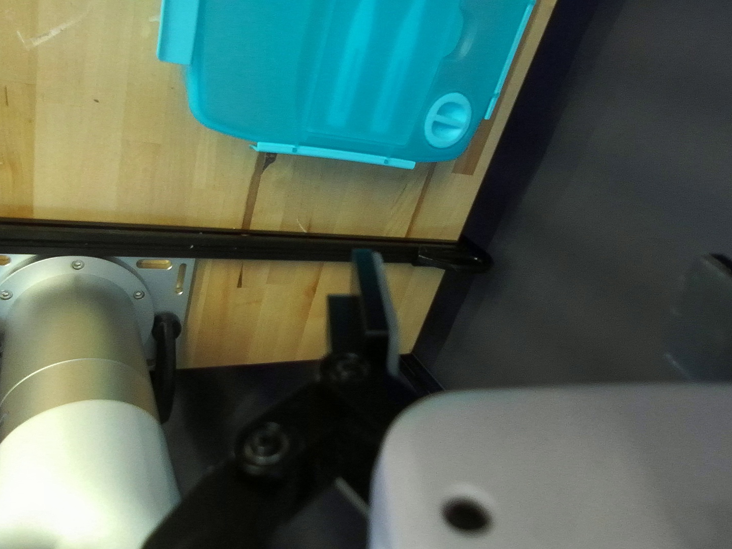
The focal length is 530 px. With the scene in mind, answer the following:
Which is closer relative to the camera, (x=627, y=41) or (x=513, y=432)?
(x=513, y=432)

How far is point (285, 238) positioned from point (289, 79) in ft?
0.564

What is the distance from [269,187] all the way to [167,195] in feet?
0.280

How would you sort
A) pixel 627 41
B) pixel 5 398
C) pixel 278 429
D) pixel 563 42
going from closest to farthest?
pixel 278 429 → pixel 5 398 → pixel 627 41 → pixel 563 42

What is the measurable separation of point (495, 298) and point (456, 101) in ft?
1.272

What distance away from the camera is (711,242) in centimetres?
53.5

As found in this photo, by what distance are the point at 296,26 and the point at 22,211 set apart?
9.33 inches

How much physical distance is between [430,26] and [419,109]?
54 millimetres

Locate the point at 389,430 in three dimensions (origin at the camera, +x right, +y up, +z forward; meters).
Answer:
(0.004, -0.027, 0.092)

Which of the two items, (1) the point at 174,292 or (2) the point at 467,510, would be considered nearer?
(2) the point at 467,510

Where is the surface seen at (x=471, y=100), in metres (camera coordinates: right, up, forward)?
(0.077, 0.129, 0.403)

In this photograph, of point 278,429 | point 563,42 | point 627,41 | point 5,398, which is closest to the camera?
point 278,429

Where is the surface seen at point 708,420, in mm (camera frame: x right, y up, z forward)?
(52, -22, 87)

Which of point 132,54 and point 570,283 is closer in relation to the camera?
point 132,54

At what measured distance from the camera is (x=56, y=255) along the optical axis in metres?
0.373

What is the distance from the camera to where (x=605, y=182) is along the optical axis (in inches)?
24.26

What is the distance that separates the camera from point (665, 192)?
0.568m

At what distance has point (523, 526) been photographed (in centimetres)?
6.9

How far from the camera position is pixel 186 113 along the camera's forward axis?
1.255 ft

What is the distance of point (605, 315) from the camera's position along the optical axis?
2.021 feet

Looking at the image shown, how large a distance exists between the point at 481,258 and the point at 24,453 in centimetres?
43.5

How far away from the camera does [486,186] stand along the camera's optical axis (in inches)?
29.41

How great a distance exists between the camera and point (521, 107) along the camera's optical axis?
0.699 m
